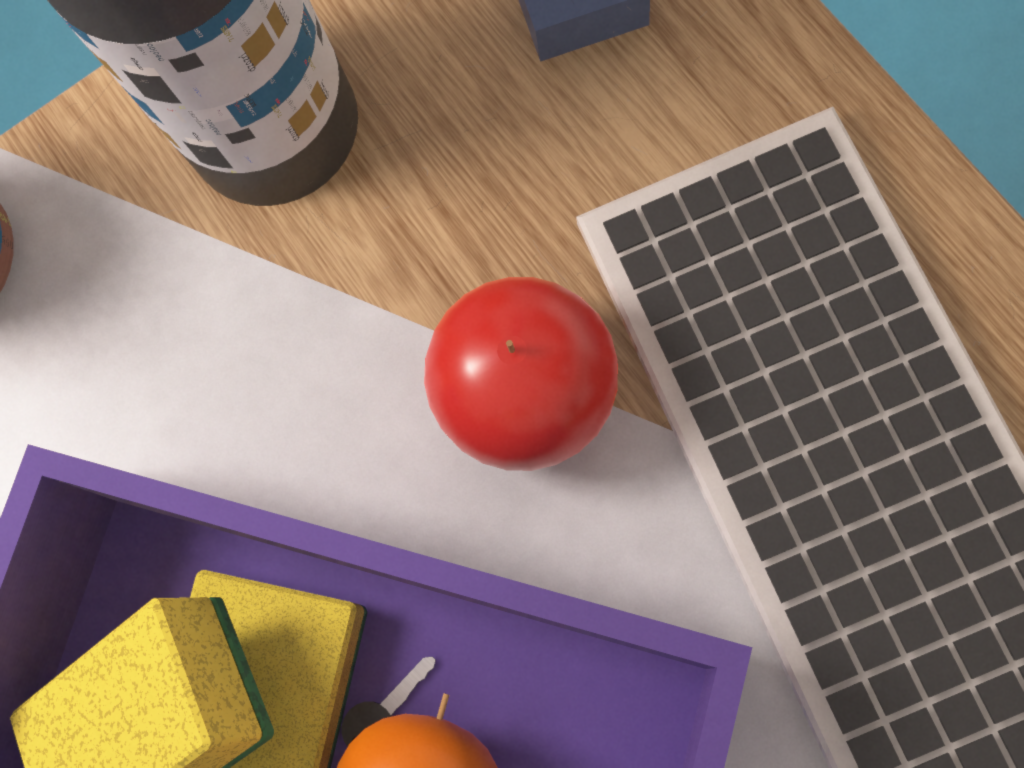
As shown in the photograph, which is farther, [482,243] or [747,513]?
[482,243]

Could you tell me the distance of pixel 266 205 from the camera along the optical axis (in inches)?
23.01

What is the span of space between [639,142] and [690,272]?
0.08 m

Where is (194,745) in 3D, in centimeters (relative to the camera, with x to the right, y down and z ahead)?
(-11.5, 13.1, 43.2)

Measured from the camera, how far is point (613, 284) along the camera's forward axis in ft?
1.78

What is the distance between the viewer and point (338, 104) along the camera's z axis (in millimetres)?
556

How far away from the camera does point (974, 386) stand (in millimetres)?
514

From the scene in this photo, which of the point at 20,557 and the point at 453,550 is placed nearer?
the point at 20,557

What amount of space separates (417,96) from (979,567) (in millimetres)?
340

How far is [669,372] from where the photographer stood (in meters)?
0.53

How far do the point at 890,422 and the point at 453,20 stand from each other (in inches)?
11.44

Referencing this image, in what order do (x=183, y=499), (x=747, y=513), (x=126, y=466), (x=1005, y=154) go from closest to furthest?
(x=183, y=499)
(x=747, y=513)
(x=126, y=466)
(x=1005, y=154)

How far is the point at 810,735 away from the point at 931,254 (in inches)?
8.75

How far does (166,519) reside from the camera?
1.798 ft

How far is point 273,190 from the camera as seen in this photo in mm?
568

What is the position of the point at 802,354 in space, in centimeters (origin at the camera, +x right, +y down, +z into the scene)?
(12.8, -1.3, 52.5)

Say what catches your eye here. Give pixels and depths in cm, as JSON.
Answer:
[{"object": "sponge", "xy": [150, 696], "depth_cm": 44.6}, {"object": "key", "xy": [387, 707], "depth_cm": 51.5}]

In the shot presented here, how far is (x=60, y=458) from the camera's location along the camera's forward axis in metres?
0.48
